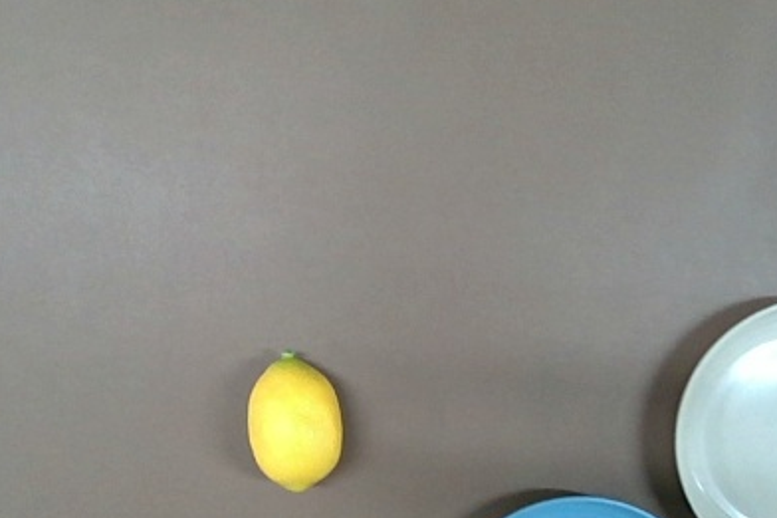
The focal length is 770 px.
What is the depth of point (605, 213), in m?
0.55
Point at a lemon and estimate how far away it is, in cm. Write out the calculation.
Position in the image: (296, 413)
Endpoints: (256, 386), (335, 466)
Apparent size = sqrt((335 - 256)^2 + (466 - 386)^2) = 112 px
Real size: about 7.4 cm
Depth = focal length * real size / apparent size = 770 * 7.4 / 112 = 50.9 cm
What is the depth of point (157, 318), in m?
0.56
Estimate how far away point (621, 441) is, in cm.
55.3
